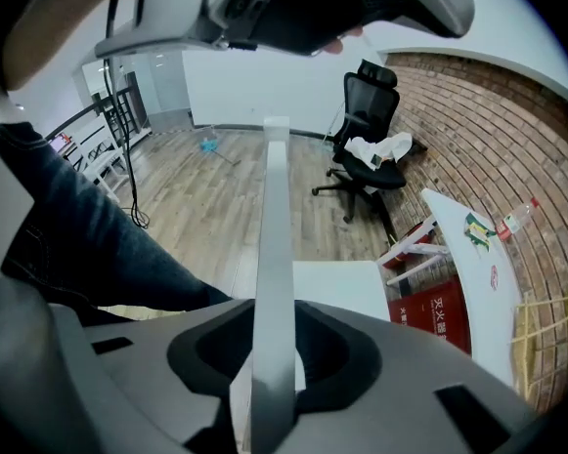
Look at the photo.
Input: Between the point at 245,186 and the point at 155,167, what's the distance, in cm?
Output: 130.2 cm.
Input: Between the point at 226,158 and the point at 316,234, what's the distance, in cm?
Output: 131.4 cm.
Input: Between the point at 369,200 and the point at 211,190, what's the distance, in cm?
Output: 143.4 cm.
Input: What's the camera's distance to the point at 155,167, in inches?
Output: 55.9 in.
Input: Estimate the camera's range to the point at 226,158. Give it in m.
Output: 1.551 m.
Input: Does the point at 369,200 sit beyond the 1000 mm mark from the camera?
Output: Yes.
